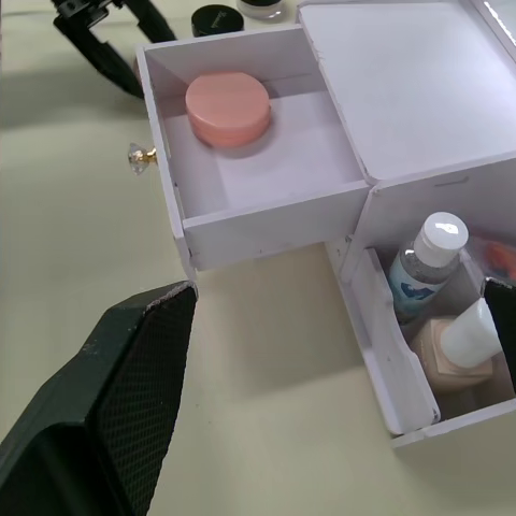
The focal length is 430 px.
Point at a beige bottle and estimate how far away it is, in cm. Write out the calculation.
Pixel: (457, 348)
Edge pixels: (446, 319), (474, 385)
Size in pixels = √((474 − 446)² + (385 − 319)²) = 72 px
Physical size ≈ 3.8 cm
Depth = focal length × physical size ÷ size in pixels = 430 × 3.8 ÷ 72 = 22.7 cm
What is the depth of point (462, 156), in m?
0.228
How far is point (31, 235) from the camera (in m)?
0.314
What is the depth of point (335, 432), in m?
0.267
